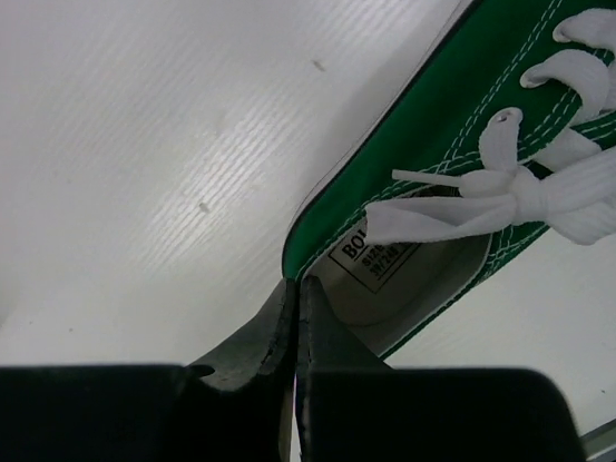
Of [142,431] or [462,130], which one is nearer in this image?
[142,431]

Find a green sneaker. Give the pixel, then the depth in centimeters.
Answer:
(448,126), 15.9 centimeters

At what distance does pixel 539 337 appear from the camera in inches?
8.68

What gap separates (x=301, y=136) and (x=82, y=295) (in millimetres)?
164

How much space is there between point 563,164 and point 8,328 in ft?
1.049

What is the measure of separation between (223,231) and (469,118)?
131mm

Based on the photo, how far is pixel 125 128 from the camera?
21.5 centimetres

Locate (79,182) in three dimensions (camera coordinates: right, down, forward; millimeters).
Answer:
(-120, -26, 231)

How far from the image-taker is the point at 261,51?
0.191 metres

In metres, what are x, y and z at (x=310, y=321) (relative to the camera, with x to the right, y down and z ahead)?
(0.001, 0.021, 0.101)

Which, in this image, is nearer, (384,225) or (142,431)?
(142,431)

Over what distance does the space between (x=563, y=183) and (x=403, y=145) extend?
0.184ft

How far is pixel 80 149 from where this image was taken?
22.4 centimetres

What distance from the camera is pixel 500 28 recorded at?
0.152 m

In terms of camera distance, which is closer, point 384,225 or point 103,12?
point 384,225

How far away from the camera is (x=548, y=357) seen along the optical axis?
0.224 meters

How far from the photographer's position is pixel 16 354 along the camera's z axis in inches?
11.38

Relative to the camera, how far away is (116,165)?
0.735ft
